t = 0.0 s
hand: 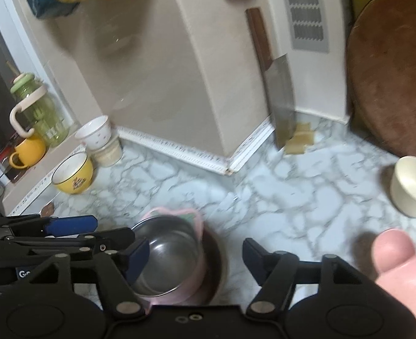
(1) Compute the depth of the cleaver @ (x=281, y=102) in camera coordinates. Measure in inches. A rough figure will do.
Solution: about 17 in
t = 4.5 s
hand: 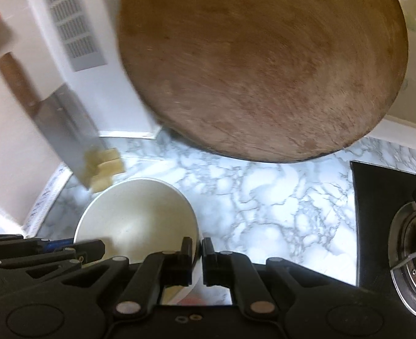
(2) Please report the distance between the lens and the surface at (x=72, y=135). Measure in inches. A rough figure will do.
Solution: about 14 in
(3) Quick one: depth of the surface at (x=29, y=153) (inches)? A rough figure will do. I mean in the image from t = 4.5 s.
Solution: about 11 in
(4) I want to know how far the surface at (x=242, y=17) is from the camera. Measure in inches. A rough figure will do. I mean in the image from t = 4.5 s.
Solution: about 8 in
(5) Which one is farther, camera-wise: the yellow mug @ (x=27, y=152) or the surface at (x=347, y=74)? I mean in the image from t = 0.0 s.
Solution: the yellow mug @ (x=27, y=152)
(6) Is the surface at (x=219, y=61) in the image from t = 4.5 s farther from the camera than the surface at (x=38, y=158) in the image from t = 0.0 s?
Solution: no
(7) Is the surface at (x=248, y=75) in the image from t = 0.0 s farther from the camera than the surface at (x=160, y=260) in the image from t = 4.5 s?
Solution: yes
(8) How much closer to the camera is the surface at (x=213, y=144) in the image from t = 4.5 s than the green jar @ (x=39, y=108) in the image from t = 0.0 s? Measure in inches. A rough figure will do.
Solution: 5 in
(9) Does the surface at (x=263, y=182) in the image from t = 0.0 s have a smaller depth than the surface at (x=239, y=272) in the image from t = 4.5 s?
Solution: no
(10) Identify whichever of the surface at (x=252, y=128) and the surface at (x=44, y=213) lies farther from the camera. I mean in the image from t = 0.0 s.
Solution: the surface at (x=44, y=213)
